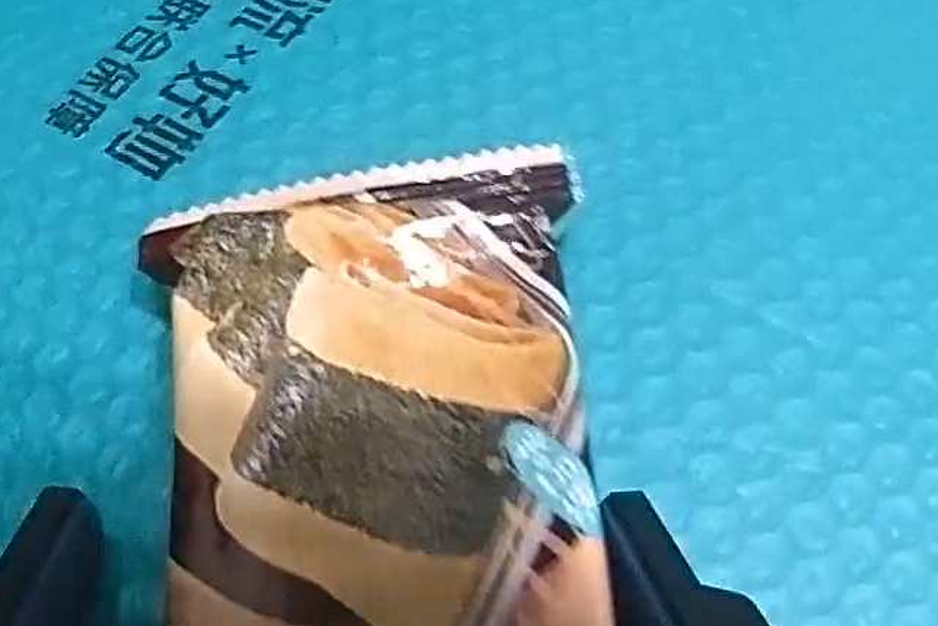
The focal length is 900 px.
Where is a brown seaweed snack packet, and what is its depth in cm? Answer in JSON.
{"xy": [391, 623], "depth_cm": 9.8}
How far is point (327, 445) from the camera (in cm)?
10.9
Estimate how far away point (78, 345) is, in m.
0.149
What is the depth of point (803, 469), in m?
0.121
